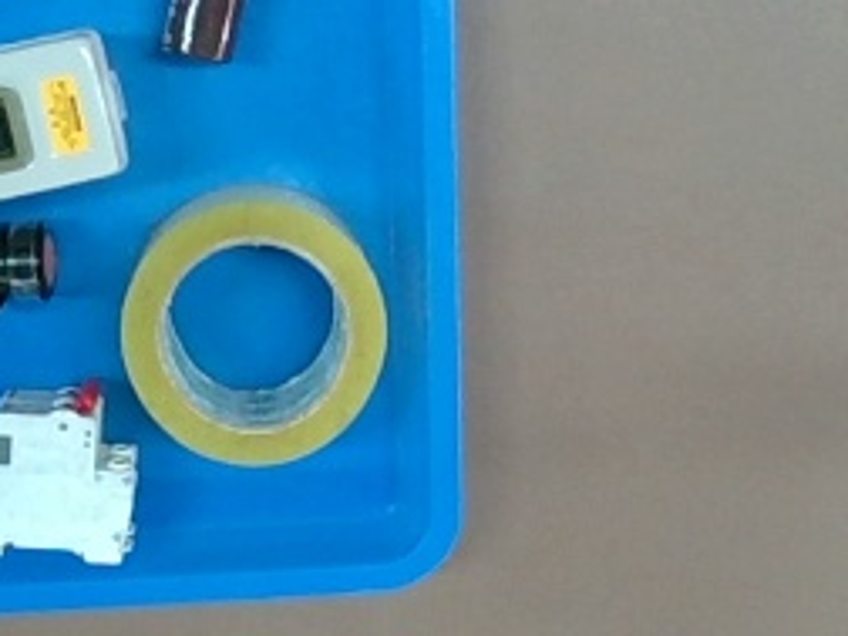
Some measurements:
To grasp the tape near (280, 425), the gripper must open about 10.8cm.
